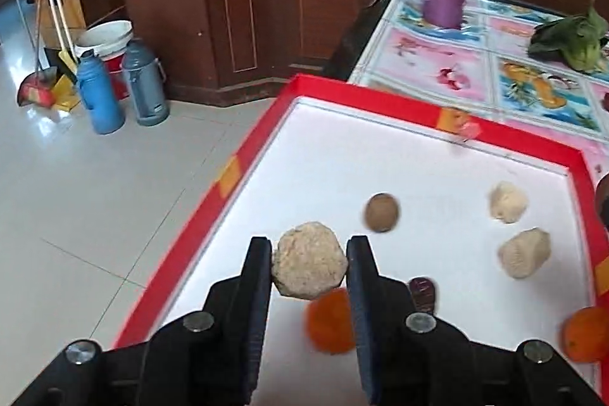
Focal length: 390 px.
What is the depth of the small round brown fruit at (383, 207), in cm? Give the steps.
Actual span: about 2.4 cm
Edge pixels: (375, 231), (388, 194)
Span in pixels = sqrt((388 - 375)^2 + (231 - 194)^2) = 39 px
Depth = focal length * actual span / span in pixels = 390 * 2.4 / 39 = 24.0 cm
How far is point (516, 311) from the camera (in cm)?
19.4
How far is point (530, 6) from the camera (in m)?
0.606
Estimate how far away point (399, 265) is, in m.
0.220
